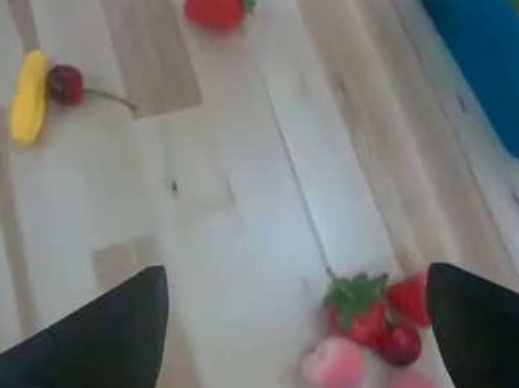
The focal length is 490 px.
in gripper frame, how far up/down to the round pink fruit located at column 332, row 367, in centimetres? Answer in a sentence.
For the arm to point straight at the round pink fruit located at column 332, row 367, its up/down shift in gripper coordinates is 11.6 cm down.
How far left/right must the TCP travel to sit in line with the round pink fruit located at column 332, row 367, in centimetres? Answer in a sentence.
The lateral offset of the round pink fruit located at column 332, row 367 from the gripper fingertips is 3.1 cm right.
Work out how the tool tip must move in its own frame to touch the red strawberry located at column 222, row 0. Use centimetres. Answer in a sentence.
The arm brings its fingertips to the red strawberry located at column 222, row 0 by translating the gripper 3.0 cm left, 6.6 cm up and 23.7 cm forward.
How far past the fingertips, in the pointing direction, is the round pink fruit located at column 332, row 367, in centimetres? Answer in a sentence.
Along where the gripper points, the separation between its tips and the round pink fruit located at column 332, row 367 is 11.1 cm.
